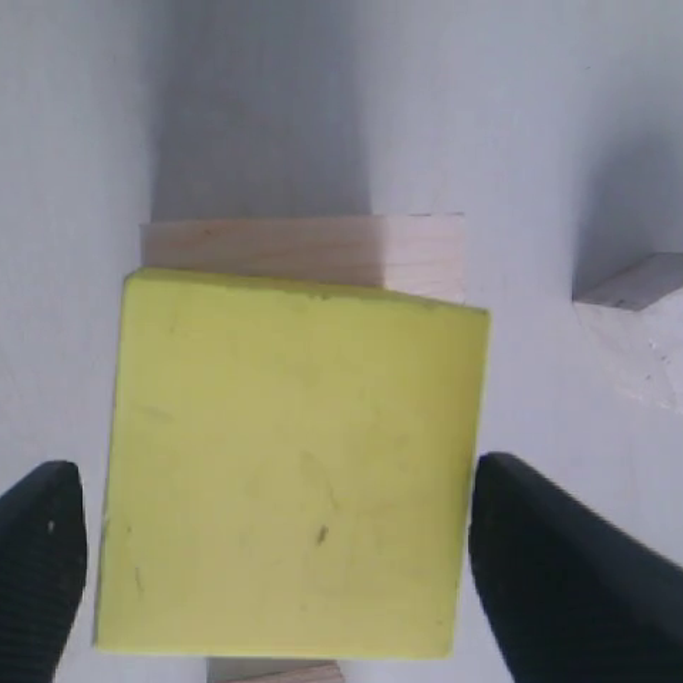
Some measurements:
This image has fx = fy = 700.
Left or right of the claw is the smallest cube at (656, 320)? right
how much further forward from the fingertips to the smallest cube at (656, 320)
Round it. 0.11m
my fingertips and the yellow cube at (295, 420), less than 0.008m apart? no
